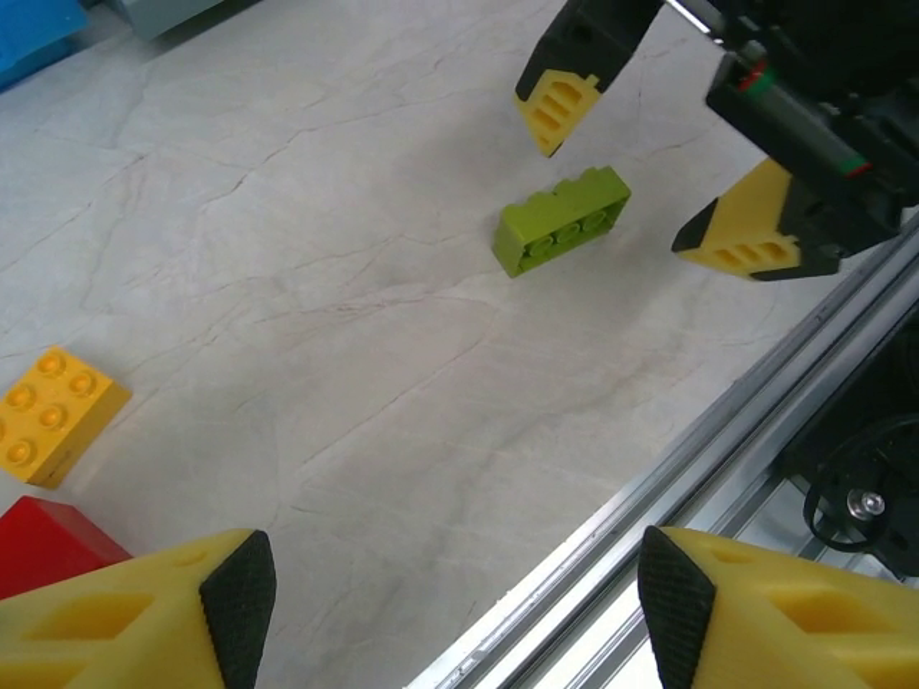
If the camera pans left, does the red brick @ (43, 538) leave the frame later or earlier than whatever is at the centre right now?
later
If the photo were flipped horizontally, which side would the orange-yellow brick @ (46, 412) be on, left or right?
right
